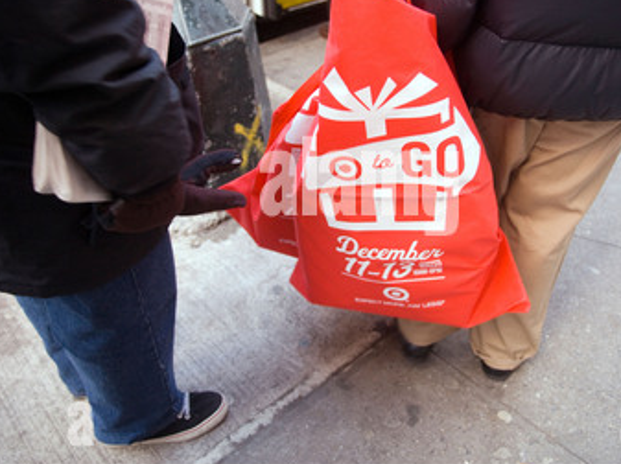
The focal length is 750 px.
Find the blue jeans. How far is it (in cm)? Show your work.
Location: (118, 347)
Opposite edges: (113, 280), (128, 442)
Apparent span = √((128 - 113)² + (442 - 280)²) = 163 px
Actual span ≈ 30.1 cm
Distance = focal length × actual span / apparent span = 750 × 30.1 / 163 = 138.5 cm
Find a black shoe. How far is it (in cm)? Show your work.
Location: (192, 418)
Opposite edges: (133, 444), (225, 400)
Apparent span = √((225 - 133)² + (444 - 400)²) = 102 px
Actual span ≈ 22.2 cm
Distance = focal length × actual span / apparent span = 750 × 22.2 / 102 = 163.2 cm
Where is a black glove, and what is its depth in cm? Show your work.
Location: (175, 197)
Opposite edges: (104, 227), (240, 162)
Apparent span = √((240 - 104)² + (227 - 162)²) = 151 px
Actual span ≈ 23.0 cm
Distance = focal length × actual span / apparent span = 750 × 23.0 / 151 = 114.2 cm
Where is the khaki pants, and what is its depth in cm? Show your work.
Location: (535, 218)
Opposite edges: (483, 359), (570, 122)
Apparent span = √((570 - 483)² + (359 - 122)²) = 252 px
Actual span ≈ 50.5 cm
Distance = focal length × actual span / apparent span = 750 × 50.5 / 252 = 150.3 cm
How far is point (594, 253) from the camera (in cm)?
218.5
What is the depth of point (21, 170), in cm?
108.2
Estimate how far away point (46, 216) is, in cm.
113.1
